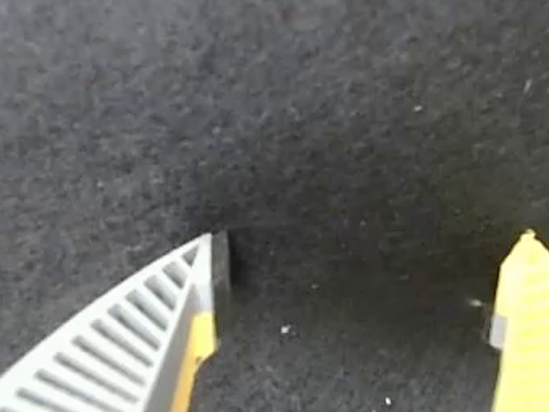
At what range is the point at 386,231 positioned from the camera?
9.2cm

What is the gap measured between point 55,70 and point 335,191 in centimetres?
3.6

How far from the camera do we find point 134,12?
0.254 ft

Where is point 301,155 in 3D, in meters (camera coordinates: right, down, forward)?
(0.003, -0.006, 0.086)

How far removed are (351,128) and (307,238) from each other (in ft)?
0.054

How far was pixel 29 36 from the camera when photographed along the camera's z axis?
0.079 meters

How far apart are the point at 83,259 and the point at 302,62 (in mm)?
39

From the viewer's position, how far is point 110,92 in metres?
0.082

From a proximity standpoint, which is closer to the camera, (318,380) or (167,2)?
(167,2)

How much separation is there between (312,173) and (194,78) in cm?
1.8

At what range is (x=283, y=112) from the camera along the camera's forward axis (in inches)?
3.27

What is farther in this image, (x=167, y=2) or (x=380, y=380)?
(x=380, y=380)

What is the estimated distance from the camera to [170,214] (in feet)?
0.298

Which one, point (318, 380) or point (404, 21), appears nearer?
point (404, 21)

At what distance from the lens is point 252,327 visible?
10.1cm

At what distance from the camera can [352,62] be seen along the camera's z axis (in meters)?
0.079

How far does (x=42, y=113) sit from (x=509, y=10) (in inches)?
2.09

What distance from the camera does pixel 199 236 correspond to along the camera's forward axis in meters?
0.090

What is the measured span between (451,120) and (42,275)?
0.055 metres

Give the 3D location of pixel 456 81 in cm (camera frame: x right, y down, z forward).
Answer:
(2.0, -1.4, 8.1)

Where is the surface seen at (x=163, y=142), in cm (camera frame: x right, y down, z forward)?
(-1.3, -0.7, 8.6)
